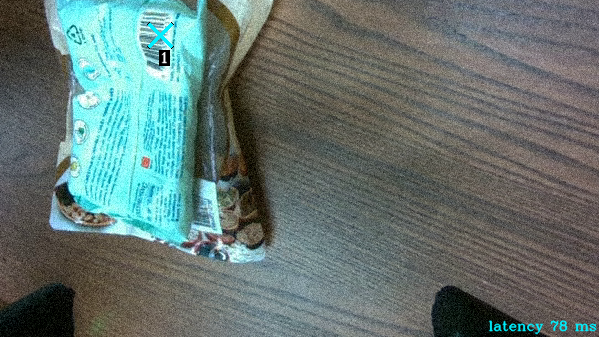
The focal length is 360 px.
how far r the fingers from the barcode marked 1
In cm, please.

about 11.5 cm

